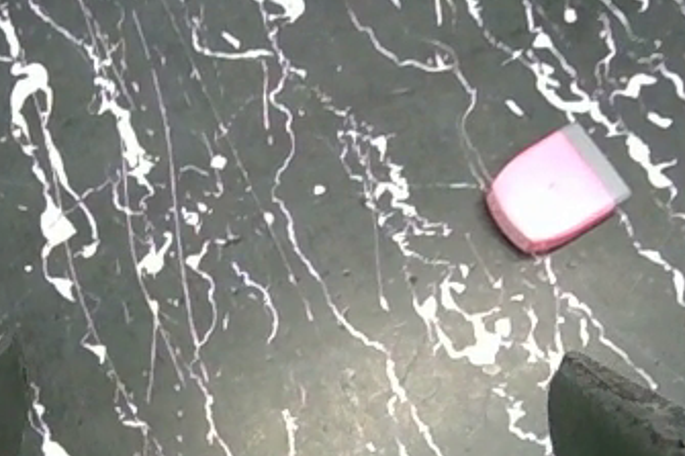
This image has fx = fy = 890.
Q: Before the grasp: does the small pink block fit within a 40 mm grip aperture? True or false?
A: false
Q: Depth reading at the small pink block? (in millimetres) Answer in a sentence.
A: I'd estimate 385 mm.
